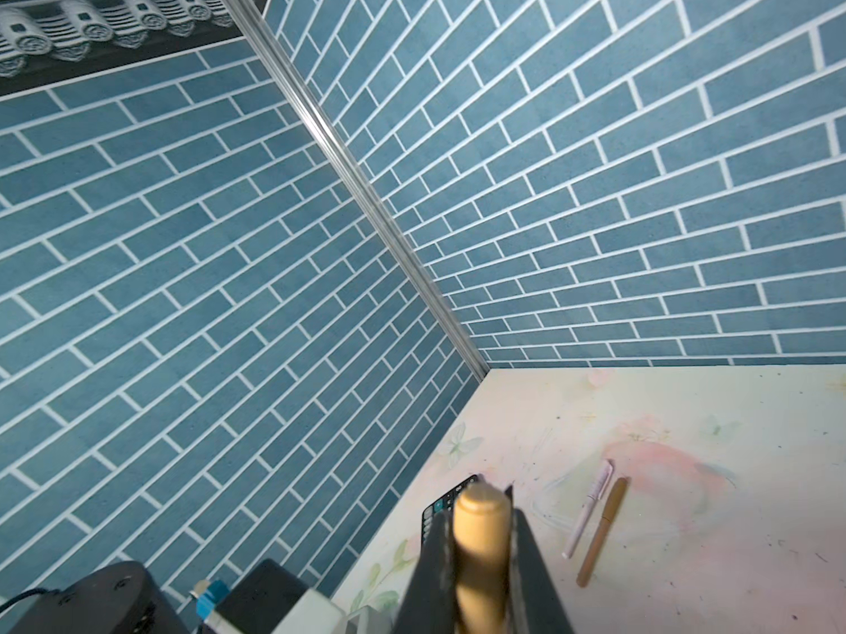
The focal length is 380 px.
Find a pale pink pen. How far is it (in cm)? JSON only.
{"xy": [606, 464], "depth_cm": 55.5}
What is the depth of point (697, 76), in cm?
40.5
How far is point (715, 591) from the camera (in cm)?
38.0
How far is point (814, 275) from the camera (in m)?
0.45
